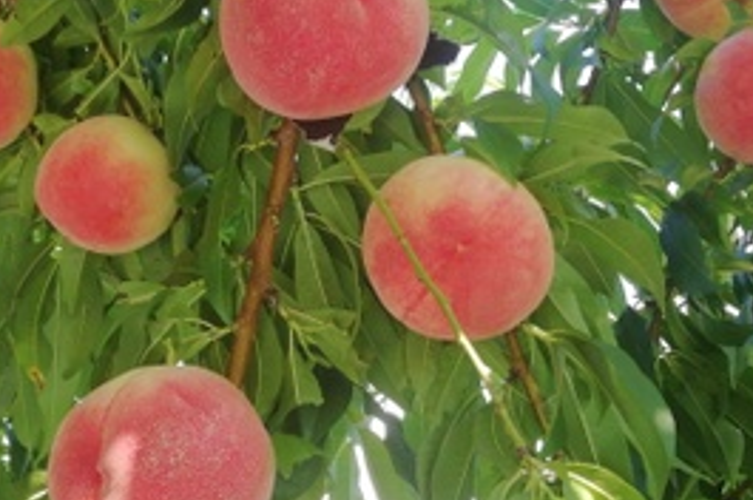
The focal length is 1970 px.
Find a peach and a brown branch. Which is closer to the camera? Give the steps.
Peach: pixel (160, 473), depth ~ 65.5 cm
Brown branch: pixel (262, 251), depth ~ 72.5 cm
Comparison: 65.5 < 72.5
Closer to the camera: peach
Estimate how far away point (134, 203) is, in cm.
77.2
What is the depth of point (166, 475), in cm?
65.4
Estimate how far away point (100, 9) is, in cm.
79.9
